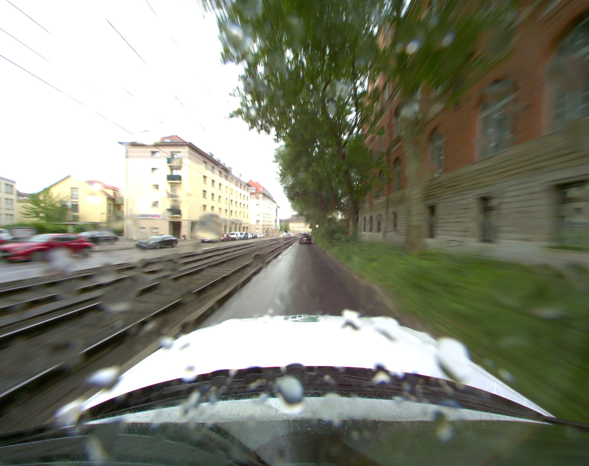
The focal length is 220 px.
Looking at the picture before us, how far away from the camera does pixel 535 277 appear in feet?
8.05

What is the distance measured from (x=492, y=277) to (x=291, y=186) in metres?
30.3

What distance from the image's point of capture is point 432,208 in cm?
1324

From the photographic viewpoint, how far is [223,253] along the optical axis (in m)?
16.1

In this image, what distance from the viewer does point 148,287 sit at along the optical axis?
6.61m

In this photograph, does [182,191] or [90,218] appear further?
[90,218]

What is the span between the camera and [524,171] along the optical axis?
7.14 metres

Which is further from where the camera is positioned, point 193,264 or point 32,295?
point 193,264

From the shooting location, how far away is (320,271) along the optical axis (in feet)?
28.9

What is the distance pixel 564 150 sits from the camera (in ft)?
19.8

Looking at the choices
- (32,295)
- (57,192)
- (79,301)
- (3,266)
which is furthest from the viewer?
(57,192)

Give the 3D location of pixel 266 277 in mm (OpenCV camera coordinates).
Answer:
(-1122, 1590, 7786)

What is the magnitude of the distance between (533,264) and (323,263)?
8.48 m

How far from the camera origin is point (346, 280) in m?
7.20

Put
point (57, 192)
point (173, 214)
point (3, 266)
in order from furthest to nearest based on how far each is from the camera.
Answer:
point (57, 192) → point (173, 214) → point (3, 266)

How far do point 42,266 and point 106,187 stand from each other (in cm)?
5702

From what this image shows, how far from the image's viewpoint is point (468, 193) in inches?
380

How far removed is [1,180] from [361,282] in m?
71.7

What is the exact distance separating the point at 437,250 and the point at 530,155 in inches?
212

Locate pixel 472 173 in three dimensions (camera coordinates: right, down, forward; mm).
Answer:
(7457, -2435, 9440)

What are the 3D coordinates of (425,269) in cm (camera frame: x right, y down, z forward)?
(242, 71, 422)

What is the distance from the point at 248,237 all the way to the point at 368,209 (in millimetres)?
35968
